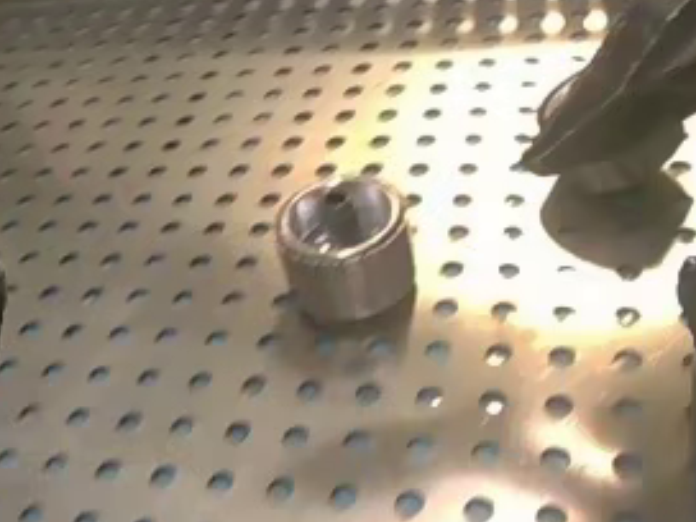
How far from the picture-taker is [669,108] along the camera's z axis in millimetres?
169

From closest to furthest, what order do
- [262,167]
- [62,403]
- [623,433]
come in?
[623,433], [62,403], [262,167]

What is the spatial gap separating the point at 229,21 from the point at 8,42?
104 millimetres

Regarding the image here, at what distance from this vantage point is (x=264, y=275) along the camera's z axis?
11.18 inches

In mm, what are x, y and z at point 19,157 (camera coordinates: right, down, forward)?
(-120, -37, 351)

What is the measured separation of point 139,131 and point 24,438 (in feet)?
0.450

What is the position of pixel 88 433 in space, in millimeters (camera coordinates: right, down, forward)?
(-66, 44, 250)

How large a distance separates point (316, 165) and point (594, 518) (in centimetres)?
15.0

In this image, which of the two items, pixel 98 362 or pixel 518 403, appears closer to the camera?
pixel 518 403

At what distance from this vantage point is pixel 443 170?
30.8cm

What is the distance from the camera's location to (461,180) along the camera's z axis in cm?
30.2

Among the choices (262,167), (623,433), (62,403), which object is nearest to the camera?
(623,433)

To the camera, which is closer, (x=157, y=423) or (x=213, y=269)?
(x=157, y=423)

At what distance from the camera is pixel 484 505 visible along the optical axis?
0.220 metres

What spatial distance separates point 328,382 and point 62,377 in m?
0.074

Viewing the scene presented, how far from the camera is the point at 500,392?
0.241m

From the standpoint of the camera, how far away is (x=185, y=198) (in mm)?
320

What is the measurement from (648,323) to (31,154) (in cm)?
21.9

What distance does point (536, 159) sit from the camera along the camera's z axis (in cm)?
17.7

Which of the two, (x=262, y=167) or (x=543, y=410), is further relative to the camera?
(x=262, y=167)

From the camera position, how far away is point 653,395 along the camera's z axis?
0.234m

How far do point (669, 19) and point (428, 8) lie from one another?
223mm

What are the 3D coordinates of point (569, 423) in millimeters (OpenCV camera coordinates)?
(48, 36, 231)
